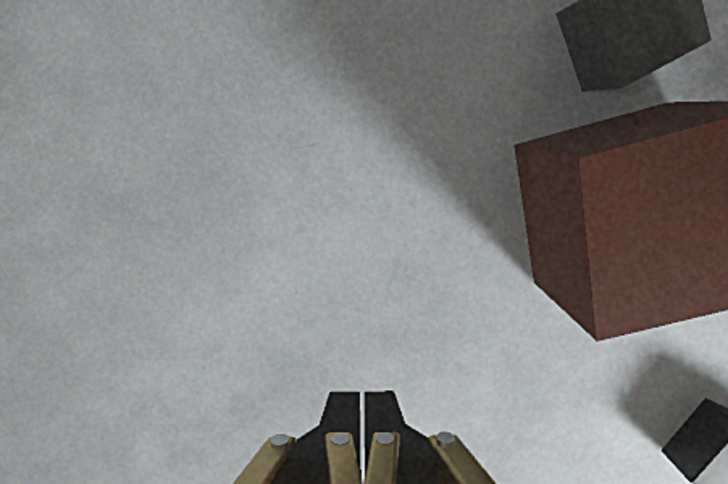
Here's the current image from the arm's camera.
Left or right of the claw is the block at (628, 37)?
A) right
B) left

A)

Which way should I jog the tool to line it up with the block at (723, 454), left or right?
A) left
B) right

B)

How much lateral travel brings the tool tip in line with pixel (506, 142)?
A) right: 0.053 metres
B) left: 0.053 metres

A)

